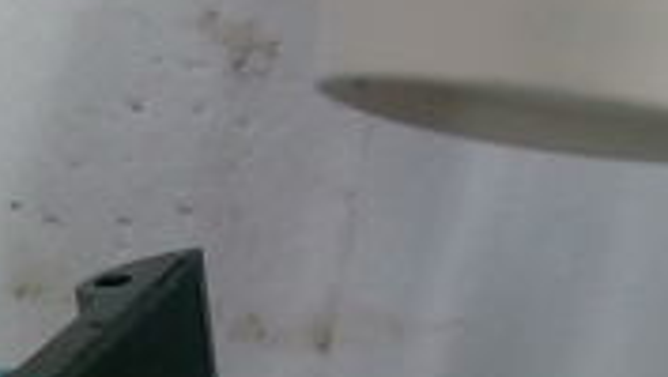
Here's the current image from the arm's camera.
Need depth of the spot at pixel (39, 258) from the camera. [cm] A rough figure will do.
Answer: Somewhere near 21 centimetres.
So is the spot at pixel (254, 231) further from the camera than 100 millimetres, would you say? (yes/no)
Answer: Yes
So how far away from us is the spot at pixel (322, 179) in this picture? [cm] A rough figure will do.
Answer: Its depth is about 21 centimetres.
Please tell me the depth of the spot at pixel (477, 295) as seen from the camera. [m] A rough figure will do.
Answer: Its depth is about 0.20 metres.
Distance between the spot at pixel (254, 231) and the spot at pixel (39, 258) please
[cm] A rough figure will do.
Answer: My estimate is 5 centimetres.
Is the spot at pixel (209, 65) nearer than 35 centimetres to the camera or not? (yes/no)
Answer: Yes
